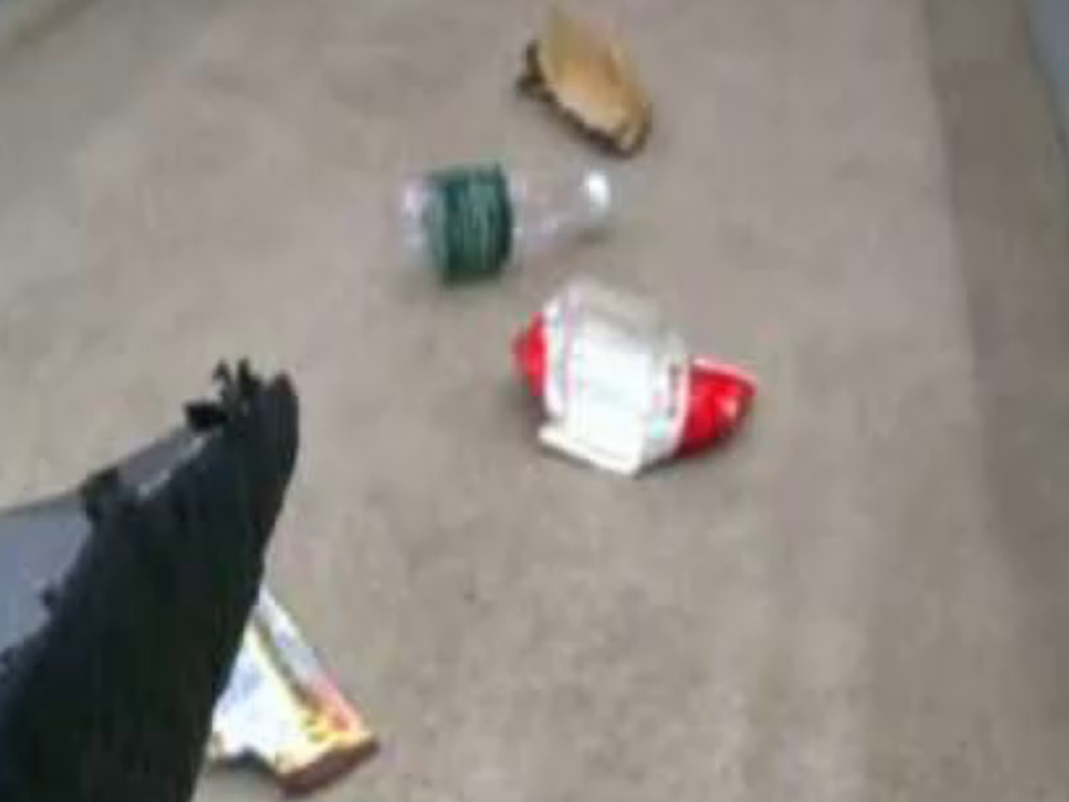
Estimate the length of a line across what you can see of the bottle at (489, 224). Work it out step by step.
Physical size ≈ 16.8 cm
Edge pixels: (404, 224), (606, 224)
Size in the image = 606 - 404 = 202 px
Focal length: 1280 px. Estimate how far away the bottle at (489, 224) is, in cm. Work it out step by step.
Distance = focal length * physical size / size in the image = 1280 * 16.8 / 202 = 106.5 cm
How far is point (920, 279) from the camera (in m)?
1.033
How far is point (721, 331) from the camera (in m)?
0.959
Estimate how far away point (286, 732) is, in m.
0.626
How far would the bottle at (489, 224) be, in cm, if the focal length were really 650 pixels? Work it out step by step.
Distance = focal length * physical size / size in the image = 650 * 16.8 / 202 = 54.1 cm
